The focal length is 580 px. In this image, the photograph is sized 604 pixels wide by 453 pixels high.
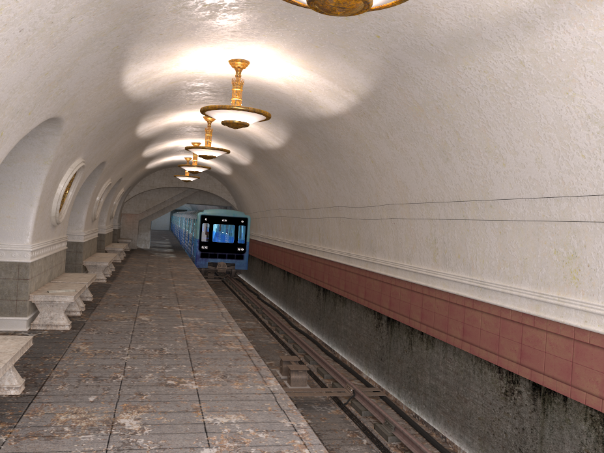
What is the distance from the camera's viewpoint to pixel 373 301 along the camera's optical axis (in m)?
10.4

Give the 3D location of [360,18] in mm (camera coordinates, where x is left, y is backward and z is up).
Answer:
(-594, -5861, 2112)

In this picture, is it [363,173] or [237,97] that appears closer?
[237,97]

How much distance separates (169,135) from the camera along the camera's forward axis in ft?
49.7

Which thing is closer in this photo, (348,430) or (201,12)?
(201,12)

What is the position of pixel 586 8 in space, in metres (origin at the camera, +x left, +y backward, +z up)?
(-1.98, -4.03, 1.52)

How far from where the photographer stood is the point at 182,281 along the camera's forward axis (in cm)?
1551

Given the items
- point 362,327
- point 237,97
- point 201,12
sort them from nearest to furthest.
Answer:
point 201,12 → point 237,97 → point 362,327

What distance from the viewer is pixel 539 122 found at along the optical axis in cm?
530

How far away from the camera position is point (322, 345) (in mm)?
13312

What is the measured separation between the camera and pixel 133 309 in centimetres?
1056

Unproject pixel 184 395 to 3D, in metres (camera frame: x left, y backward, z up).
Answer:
(1.16, -5.71, -1.67)

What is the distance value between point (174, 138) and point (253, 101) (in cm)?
619

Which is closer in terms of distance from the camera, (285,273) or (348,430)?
(348,430)

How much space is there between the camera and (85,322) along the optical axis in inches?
356

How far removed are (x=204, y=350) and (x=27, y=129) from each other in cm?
352

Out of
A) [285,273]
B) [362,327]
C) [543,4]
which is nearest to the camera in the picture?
[543,4]

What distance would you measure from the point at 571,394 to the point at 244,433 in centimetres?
307

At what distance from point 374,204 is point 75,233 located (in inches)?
305

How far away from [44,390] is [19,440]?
50.0 inches

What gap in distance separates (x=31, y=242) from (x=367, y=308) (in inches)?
234

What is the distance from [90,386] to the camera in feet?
19.0

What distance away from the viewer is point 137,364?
6.74 meters
